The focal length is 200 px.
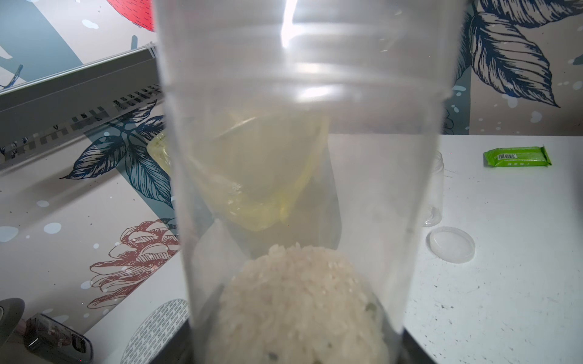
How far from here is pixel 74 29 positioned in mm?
413

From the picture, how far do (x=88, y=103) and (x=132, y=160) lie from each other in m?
0.208

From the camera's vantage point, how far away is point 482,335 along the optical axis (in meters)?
0.232

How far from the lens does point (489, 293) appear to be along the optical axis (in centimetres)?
25.9

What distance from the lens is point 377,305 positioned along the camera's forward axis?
3.23 inches

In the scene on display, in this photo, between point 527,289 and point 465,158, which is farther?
point 465,158

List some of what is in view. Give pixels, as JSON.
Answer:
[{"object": "clear lid", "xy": [451, 244]}]

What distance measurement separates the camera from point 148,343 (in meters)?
0.229

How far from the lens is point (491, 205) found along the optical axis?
34.5 cm

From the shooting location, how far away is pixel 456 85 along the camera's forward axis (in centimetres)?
50.8

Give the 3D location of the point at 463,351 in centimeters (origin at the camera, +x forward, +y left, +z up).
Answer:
(22.8, -19.4, -18.1)

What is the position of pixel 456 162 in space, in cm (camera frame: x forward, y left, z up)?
(45.0, -36.6, 3.2)

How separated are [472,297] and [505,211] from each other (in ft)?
0.537

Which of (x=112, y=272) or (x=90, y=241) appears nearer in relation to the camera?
(x=90, y=241)

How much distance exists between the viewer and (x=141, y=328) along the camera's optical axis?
24.8 cm

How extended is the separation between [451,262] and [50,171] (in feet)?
2.448

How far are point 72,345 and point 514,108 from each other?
95.6 centimetres
